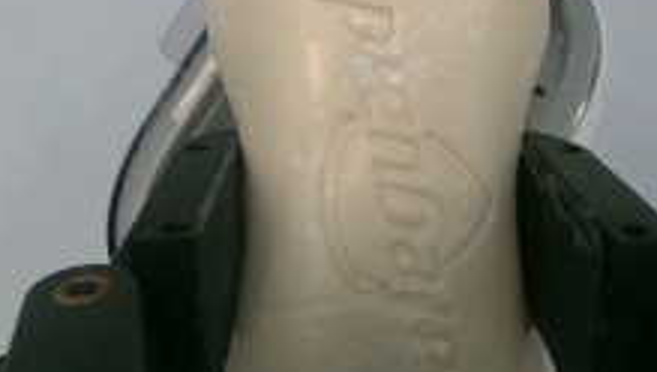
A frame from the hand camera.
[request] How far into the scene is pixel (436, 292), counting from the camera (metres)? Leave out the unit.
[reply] 0.081
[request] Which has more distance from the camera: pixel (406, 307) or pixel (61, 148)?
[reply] pixel (61, 148)
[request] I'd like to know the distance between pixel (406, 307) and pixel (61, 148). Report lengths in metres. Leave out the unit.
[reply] 0.159
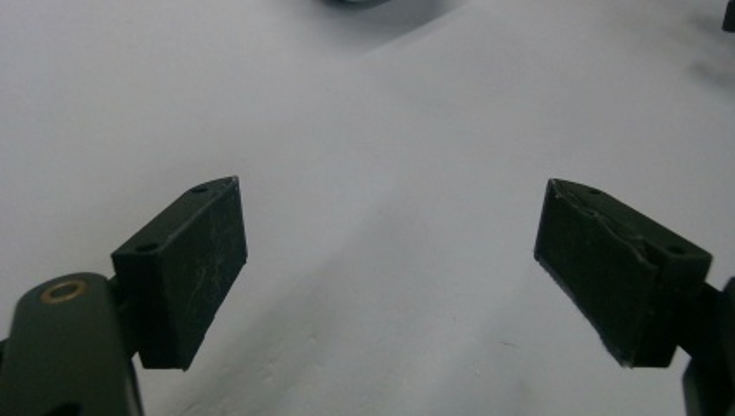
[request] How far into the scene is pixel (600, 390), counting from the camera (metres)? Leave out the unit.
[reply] 0.147
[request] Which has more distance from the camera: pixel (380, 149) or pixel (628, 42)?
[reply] pixel (628, 42)
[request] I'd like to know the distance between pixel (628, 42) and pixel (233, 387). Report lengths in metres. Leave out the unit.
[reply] 0.363
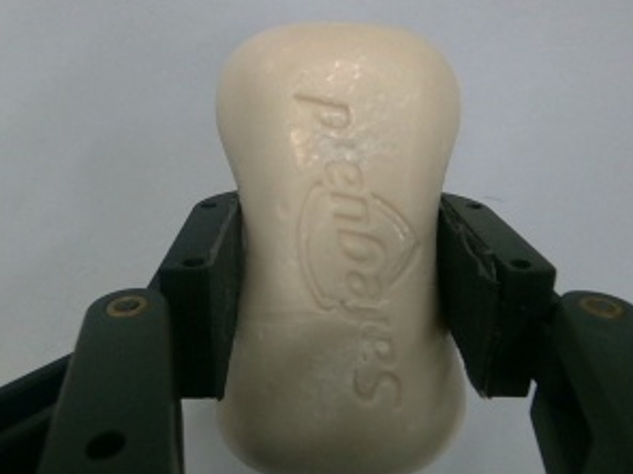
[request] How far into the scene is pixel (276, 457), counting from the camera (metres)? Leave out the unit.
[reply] 0.081
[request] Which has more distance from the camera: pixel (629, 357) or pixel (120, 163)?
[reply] pixel (120, 163)
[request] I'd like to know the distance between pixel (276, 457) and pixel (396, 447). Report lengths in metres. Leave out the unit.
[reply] 0.021
